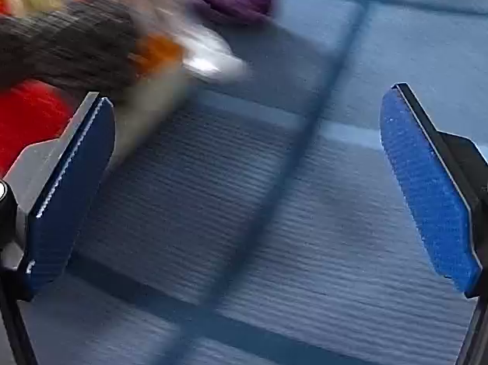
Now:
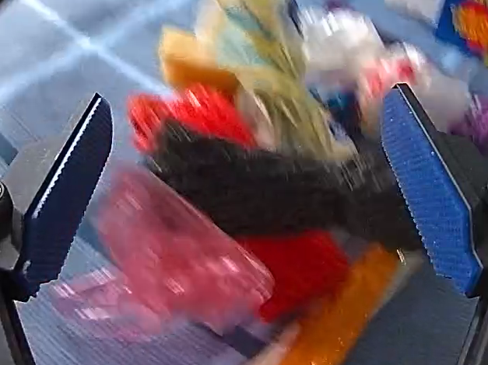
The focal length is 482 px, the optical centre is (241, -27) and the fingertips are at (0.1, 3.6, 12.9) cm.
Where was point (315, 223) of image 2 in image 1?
[11, 69]
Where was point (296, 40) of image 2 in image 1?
out of view
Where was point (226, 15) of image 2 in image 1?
out of view
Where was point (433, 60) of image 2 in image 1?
out of view
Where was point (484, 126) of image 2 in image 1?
out of view
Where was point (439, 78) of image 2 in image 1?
out of view
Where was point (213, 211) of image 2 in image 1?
out of view
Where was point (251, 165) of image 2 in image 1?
out of view
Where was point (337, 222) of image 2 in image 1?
[26, 63]
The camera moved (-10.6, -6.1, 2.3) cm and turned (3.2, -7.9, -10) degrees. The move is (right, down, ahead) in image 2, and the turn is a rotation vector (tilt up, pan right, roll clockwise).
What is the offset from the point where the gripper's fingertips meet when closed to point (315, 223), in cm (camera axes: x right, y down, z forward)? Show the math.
Same point in image 1: (11, 69)
Lens distortion: too large to triangulate
Depth ≈ 16.7 cm
Right of the camera ≈ 2.9 cm
Down from the camera ≈ 9.7 cm
Offset = (right, down, depth) - fingertips = (2.9, 9.7, 16.7) - (0.1, 3.6, 12.9) = (2.8, 6.1, 3.8) cm
Would closing now pinch that exact spot? no
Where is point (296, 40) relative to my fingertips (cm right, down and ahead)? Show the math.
Same point in image 1: out of view, so can't triangulate
Depth ≈ 25.5 cm
Right of the camera = (x - centre x) × depth / focal length = (296 - 241) × 25.5 / 482 = 2.9 cm
Down from the camera = (y - centre y) × depth / focal length = (40 - (-27)) × 25.5 / 482 = 3.5 cm
Offset = (right, down, depth) - fingertips = (2.9, 3.5, 25.5) - (0.1, 3.6, 12.9) = (2.8, -0.1, 12.6) cm
Would closing now pinch that exact spot? no
